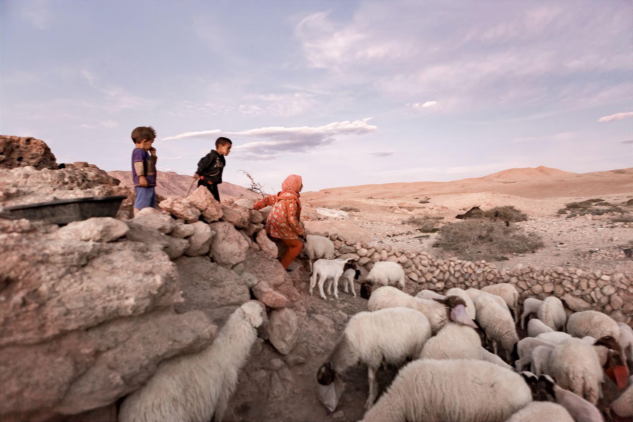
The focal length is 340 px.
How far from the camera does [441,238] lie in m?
11.1

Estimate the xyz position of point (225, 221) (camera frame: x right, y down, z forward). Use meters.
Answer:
(-1.37, 0.16, 5.04)

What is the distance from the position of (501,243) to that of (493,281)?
312 centimetres

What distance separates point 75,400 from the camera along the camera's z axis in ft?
7.66

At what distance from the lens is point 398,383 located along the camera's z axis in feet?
10.8

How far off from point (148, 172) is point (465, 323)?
467 centimetres

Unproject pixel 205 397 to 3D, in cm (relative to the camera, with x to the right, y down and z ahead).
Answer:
(-102, 171, 308)

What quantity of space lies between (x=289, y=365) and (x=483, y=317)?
3.22 meters

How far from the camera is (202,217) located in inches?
187

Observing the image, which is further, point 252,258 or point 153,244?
point 252,258

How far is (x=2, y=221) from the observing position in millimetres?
2578

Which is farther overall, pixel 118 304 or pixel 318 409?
pixel 318 409

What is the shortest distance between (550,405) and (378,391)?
1858 mm

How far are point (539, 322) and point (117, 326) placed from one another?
612 cm

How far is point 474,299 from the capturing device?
584 centimetres

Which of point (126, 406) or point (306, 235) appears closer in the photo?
point (126, 406)

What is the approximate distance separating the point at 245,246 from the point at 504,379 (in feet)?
11.3

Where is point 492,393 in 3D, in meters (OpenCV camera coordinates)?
(1.62, 1.67, 3.07)

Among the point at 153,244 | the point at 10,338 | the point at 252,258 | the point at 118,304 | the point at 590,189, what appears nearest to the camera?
the point at 10,338

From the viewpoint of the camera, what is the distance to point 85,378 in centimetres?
242

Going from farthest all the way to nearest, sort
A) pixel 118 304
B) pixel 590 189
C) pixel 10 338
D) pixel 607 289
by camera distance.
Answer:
pixel 590 189 > pixel 607 289 > pixel 118 304 > pixel 10 338

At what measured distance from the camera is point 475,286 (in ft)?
24.6

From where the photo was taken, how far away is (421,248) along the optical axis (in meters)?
10.8
